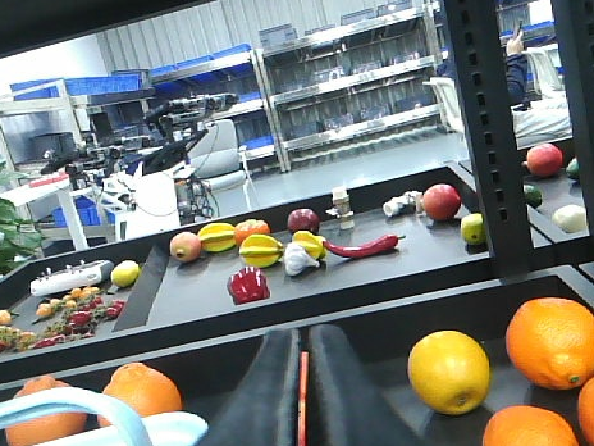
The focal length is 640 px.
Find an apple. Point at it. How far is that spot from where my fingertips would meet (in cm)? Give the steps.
Where the fingertips would meet: at (299, 377), depth: about 12.0 cm
Apple: at (187, 245), depth: about 155.9 cm
Ahead = object depth - fingertip depth = 155.9 - 12.0 = 143.9 cm
Right of the fingertips: about -27.2 cm
Down from the fingertips: about 3.6 cm
Straight-line distance = sqrt(ahead^2 + right^2 + down^2) = sqrt(143.9^2 + (-27.2)^2 + 3.6^2) = 146.5 cm
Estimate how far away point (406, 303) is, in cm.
82.9
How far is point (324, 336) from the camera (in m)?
0.112
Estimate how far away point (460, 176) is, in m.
1.447
